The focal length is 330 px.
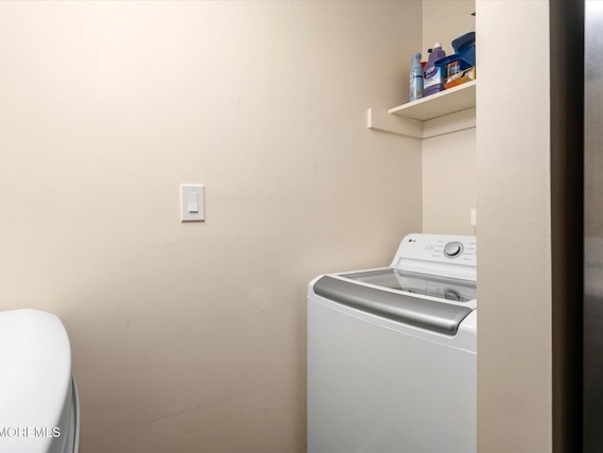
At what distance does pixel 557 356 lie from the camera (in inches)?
20.0

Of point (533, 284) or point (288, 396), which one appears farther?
point (288, 396)

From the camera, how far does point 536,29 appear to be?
1.63 feet

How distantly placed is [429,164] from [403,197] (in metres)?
0.24

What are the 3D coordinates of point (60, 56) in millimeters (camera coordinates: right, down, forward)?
(-654, -461, 887)

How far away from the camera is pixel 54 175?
884mm

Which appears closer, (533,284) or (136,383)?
(533,284)

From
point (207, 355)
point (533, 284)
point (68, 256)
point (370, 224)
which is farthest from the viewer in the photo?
point (370, 224)

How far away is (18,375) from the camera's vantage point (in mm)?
478

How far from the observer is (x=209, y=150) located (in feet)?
3.67

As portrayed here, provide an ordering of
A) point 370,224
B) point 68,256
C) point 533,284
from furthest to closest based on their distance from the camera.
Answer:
1. point 370,224
2. point 68,256
3. point 533,284

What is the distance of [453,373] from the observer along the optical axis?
0.78 metres

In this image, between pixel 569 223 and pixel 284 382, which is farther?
pixel 284 382

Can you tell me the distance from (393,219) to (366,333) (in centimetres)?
77

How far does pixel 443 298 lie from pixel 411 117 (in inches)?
40.6

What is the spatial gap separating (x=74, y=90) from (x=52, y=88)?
0.17ft

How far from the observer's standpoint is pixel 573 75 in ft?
1.75

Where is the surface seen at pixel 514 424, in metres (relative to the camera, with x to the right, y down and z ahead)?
(0.34, 0.31, 0.53)

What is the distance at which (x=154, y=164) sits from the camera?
3.35 ft

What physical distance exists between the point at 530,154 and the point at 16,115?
3.74ft

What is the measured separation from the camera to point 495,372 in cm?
56

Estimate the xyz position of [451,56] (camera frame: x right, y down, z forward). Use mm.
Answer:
(641, -723, 1433)

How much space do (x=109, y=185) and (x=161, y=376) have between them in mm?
613
